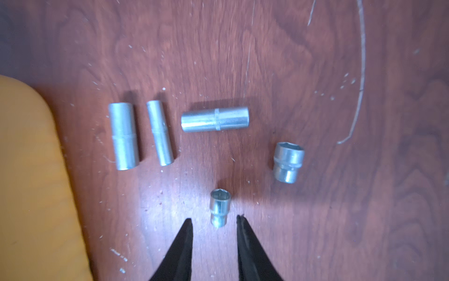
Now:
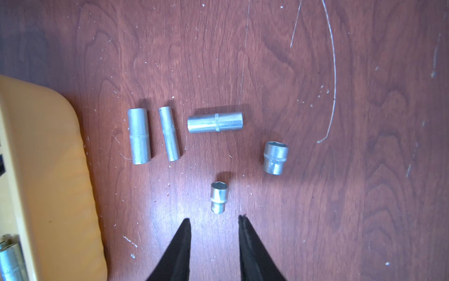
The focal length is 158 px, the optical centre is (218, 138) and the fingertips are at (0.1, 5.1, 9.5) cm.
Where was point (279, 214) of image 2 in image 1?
[290, 226]
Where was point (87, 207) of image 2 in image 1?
[67, 218]
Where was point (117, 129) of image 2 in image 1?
[98, 127]
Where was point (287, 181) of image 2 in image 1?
[300, 189]
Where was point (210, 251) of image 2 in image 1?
[209, 266]
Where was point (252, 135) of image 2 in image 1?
[259, 134]
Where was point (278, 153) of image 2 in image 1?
[292, 157]
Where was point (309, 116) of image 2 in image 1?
[328, 112]
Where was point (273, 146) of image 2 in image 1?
[285, 149]
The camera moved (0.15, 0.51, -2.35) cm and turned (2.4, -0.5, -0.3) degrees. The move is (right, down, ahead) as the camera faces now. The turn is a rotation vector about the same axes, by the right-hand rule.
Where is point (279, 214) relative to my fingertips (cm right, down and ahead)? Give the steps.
Same point in image 1: (290, 226)
Lens distortion: small
Without the rotation = (290, 226) rotated by (-2.4, 0.5, 0.3) degrees = (293, 236)
Disparity in y = 236 − 214 = 22 px
Pixels from centre = 236 − 138 = 98 px
Depth = (focal length × move down − pixels from centre × move ahead) ÷ disparity = (158 × 0.51 − 98 × (-2.35)) ÷ 22 = (80.58 − (-230.3)) ÷ 22 = 310.88 ÷ 22 = 14.1 cm
Right of the camera ≈ 5.5 cm
Down from the camera ≈ 6.3 cm
Offset = (right, down, depth) − fingertips = (5.5, 6.3, 14.1) − (0.1, 5.1, 9.5) = (5.4, 1.2, 4.6) cm
Between the fingers? no
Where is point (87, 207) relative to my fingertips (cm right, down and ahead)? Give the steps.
Same point in image 1: (67, 218)
Lens distortion: small
Without the rotation = (67, 218) rotated by (-2.4, 0.5, 0.3) degrees = (66, 225)
Disparity in x = 66 − 87 = -21 px
Pixels from centre = 66 − 218 = -152 px
Depth = (focal length × move right − pixels from centre × move ahead) ÷ disparity = (158 × 0.15 − (-152) × (-2.35)) ÷ (-21) = (23.7 − 357.2) ÷ (-21) = -333.5 ÷ (-21) = 15.9 cm
Right of the camera ≈ -13.2 cm
Down from the camera ≈ 6.5 cm
Offset = (right, down, depth) − fingertips = (-13.2, 6.5, 15.9) − (0.1, 5.1, 9.5) = (-13.3, 1.4, 6.4) cm
Between the fingers? no
